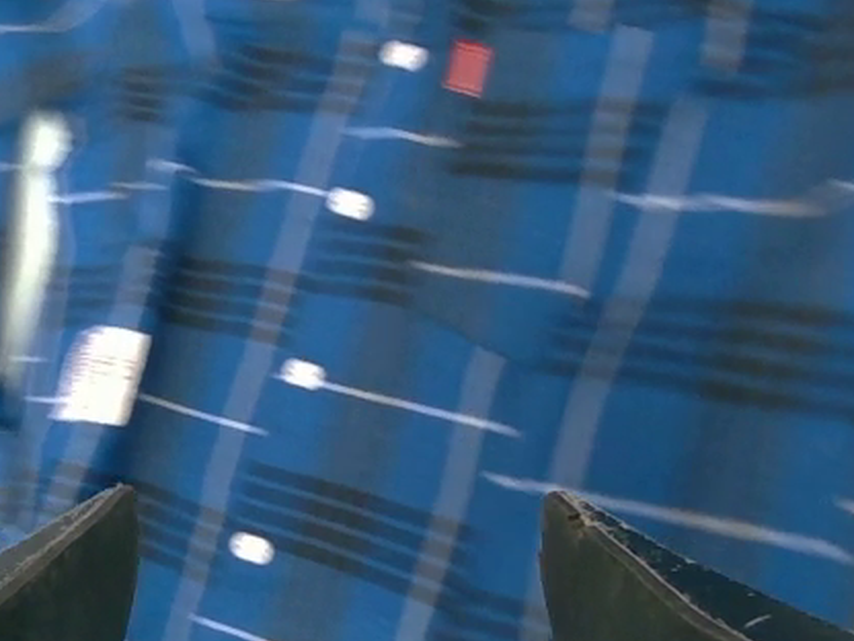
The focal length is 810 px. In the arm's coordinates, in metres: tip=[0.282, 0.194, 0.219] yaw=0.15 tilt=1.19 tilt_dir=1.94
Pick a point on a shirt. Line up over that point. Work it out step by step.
Shirt: at (499, 327)
Spot straight below the gripper: (572, 556)
Offset right in the image ≈ -0.025 m
Offset up in the image ≈ 0.097 m
Image right, in the arm's axes = (cos(yaw), sin(yaw)) = (cos(0.15), sin(0.15)) = (0.989, 0.149)
Image up, in the arm's axes = (-sin(yaw), cos(yaw)) = (-0.149, 0.989)
Move = offset right · image right + offset up · image up = -0.025 · (0.989, 0.149) + 0.097 · (-0.149, 0.989) = (-0.039, 0.092) m
Target = tip + move = (0.282, 0.194) + (-0.039, 0.092) = (0.243, 0.286) m
Distance to move = √((-0.039)² + 0.092²) = 0.100 m
Lined up before the move (within 0.02 m)? 0.100 ≥ 0.02, so no
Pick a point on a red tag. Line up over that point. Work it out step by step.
Red tag: at (467, 66)
Spot straight below the gripper: (572, 556)
Offset right in the image ≈ -0.030 m
Offset up in the image ≈ 0.222 m
Image right, in the arm's axes = (cos(yaw), sin(yaw)) = (cos(0.15), sin(0.15)) = (0.989, 0.149)
Image up, in the arm's axes = (-sin(yaw), cos(yaw)) = (-0.149, 0.989)
Move = offset right · image right + offset up · image up = -0.030 · (0.989, 0.149) + 0.222 · (-0.149, 0.989) = (-0.063, 0.215) m
Target = tip + move = (0.282, 0.194) + (-0.063, 0.215) = (0.219, 0.409) m
Distance to move = √((-0.063)² + 0.215²) = 0.224 m
Lined up before the move (within 0.02 m)? 0.224 ≥ 0.02, so no
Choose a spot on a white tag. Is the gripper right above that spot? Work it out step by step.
White tag: at (101, 372)
Spot straight below the gripper: (572, 556)
Offset right in the image ≈ -0.212 m
Offset up in the image ≈ 0.093 m
Image right, in the arm's axes = (cos(yaw), sin(yaw)) = (cos(0.15), sin(0.15)) = (0.989, 0.149)
Image up, in the arm's axes = (-sin(yaw), cos(yaw)) = (-0.149, 0.989)
Move = offset right · image right + offset up · image up = -0.212 · (0.989, 0.149) + 0.093 · (-0.149, 0.989) = (-0.224, 0.060) m
Target = tip + move = (0.282, 0.194) + (-0.224, 0.060) = (0.058, 0.254) m
Distance to move = √((-0.224)² + 0.060²) = 0.232 m
Lined up (within 0.02 m)? 0.232 ≥ 0.02, so no
